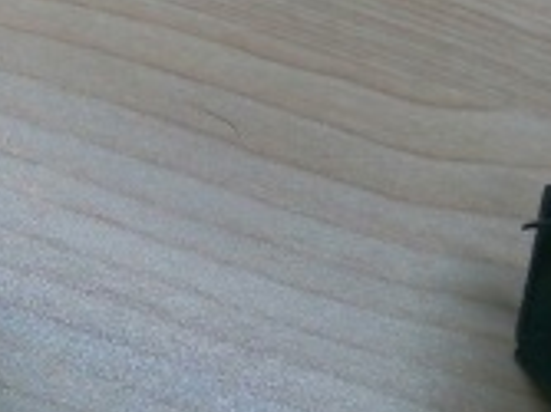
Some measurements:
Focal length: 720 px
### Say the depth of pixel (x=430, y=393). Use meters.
0.102 m.

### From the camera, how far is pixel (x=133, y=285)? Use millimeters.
102 mm.

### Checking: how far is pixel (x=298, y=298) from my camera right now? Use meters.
0.105 m.

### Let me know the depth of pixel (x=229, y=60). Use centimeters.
12.1 cm.

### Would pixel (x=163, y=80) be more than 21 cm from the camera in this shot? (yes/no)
No.

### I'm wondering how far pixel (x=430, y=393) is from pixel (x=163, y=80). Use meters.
0.062 m.

